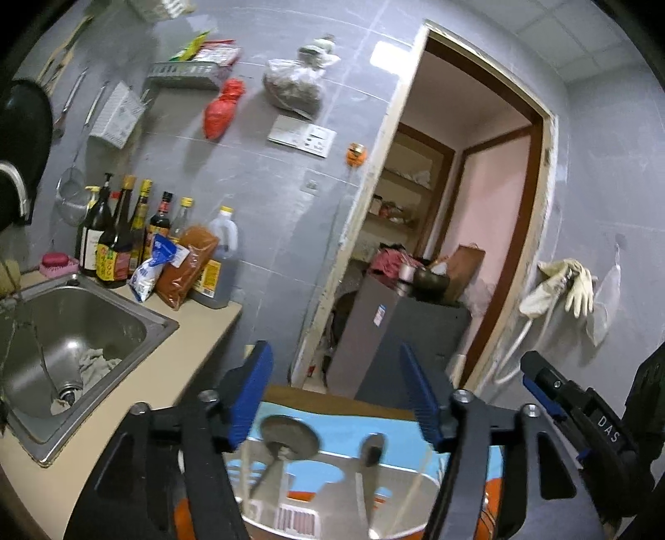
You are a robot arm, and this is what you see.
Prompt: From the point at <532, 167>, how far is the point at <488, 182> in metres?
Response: 0.61 metres

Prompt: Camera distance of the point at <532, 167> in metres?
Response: 0.81 metres

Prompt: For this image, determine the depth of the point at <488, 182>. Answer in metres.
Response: 1.40 metres

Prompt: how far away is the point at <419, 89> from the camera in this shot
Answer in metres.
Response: 1.48 metres

